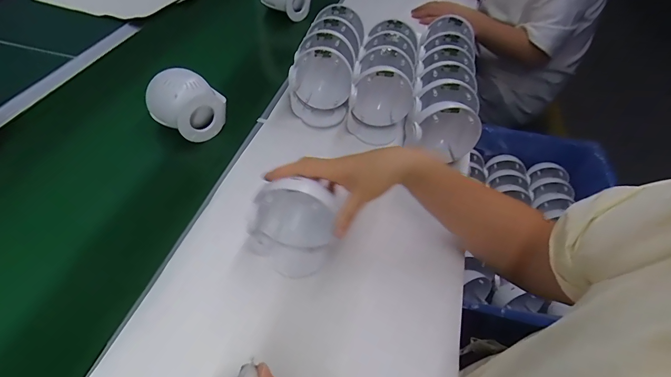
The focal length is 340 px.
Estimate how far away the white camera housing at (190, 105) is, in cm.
57.8
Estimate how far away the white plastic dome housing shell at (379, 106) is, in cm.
59.1
